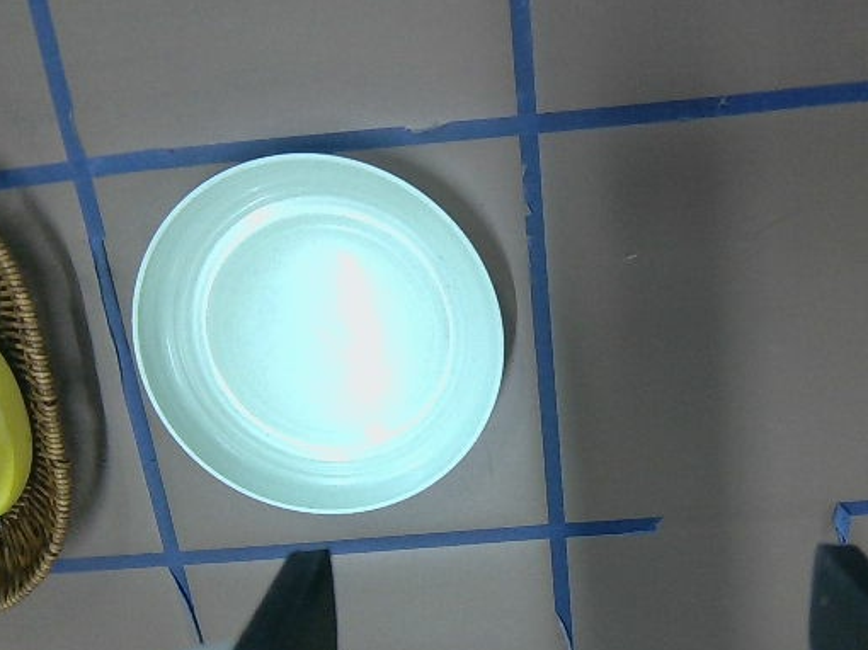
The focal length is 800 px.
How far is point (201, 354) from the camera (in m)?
0.441
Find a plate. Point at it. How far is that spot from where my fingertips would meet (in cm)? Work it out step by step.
Where the fingertips would meet: pixel (571, 566), depth: about 15.9 cm
Plate: pixel (320, 334), depth: about 44.1 cm
Forward = object depth - fingertip depth = 44.1 - 15.9 = 28.2 cm
Right of the fingertips: about -11.8 cm
Down from the fingertips: about -6.0 cm
Straight-line distance = sqrt(forward^2 + right^2 + down^2) = sqrt(28.2^2 + (-11.8)^2 + (-6.0)^2) = 31.2 cm
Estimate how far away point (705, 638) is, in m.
0.509
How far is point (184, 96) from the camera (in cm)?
40.6
